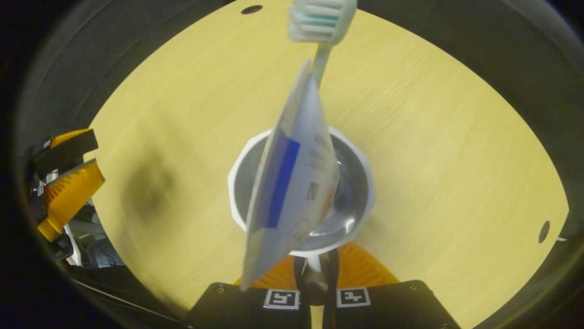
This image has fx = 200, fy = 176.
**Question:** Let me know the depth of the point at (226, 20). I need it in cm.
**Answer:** 31.6cm

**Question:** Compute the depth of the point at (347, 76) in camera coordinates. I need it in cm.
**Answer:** 22.8cm

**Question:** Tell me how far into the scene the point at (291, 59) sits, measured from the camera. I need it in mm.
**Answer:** 253mm

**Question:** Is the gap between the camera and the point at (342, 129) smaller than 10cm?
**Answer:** no

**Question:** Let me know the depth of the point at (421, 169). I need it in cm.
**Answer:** 19.2cm

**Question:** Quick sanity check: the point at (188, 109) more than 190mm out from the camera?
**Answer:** yes

